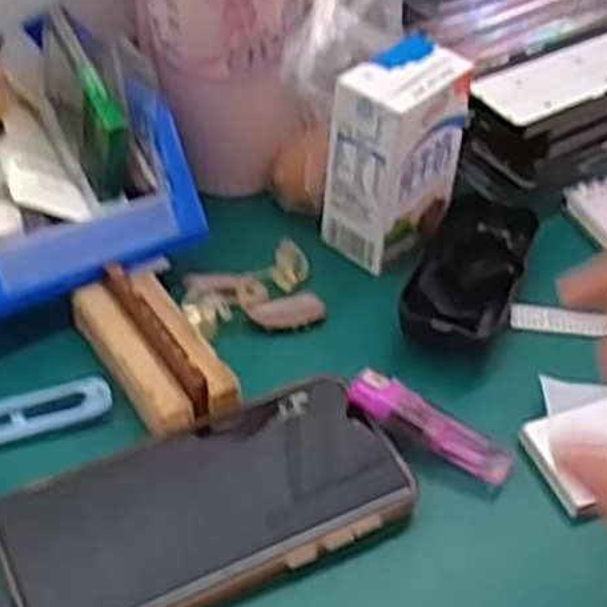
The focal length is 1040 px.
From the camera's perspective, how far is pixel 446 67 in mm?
528

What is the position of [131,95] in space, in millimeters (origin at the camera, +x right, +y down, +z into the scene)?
(-87, -105, 536)

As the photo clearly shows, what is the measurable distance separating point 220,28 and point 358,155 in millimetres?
94

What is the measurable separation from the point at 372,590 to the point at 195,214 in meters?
0.213

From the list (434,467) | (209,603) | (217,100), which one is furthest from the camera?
(217,100)

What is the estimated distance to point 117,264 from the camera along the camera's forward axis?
1.694 ft

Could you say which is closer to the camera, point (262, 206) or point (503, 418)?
point (503, 418)

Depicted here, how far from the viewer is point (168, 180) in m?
0.535

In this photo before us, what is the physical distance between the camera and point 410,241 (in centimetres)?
58.2

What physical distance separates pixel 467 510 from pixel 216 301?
0.540ft

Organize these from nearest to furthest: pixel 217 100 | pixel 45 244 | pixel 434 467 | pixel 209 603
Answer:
pixel 209 603
pixel 434 467
pixel 45 244
pixel 217 100

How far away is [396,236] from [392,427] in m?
0.141

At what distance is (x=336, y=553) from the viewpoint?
433mm

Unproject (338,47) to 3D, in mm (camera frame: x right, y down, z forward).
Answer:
(18, -131, 531)

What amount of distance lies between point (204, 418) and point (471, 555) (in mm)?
134

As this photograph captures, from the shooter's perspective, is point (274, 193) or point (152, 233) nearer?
point (152, 233)

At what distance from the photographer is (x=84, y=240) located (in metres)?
0.523

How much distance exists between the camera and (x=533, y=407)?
498 mm

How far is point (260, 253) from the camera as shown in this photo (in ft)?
1.929

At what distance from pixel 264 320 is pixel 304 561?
0.471ft

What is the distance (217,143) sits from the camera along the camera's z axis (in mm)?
589

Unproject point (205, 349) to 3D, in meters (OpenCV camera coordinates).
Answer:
(-0.045, 0.021, 0.490)

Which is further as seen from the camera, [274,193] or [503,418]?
[274,193]
